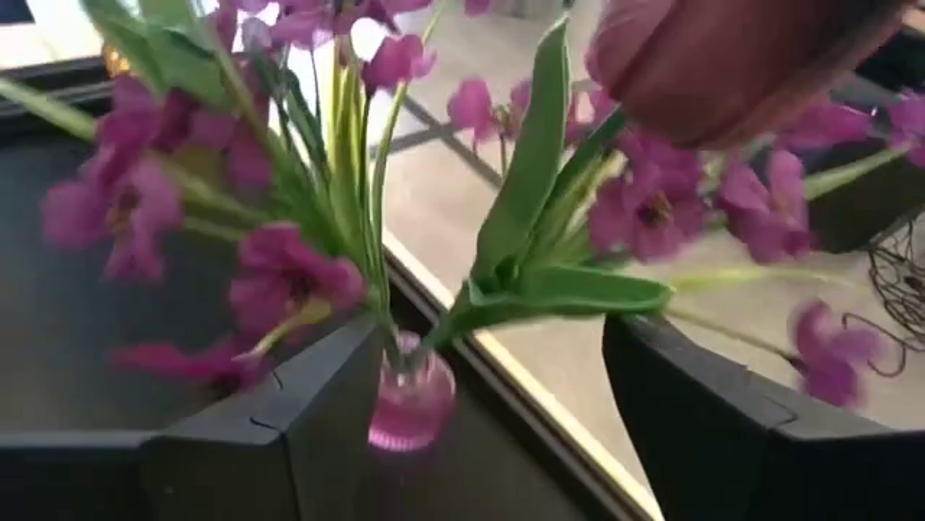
Aligning the claw with the purple vase located at (415, 403) in the end effector's frame takes 0.035 m to the left and 0.110 m down.
The along-axis distance from the fingertips to the purple vase located at (415, 403) works out to 0.118 m.
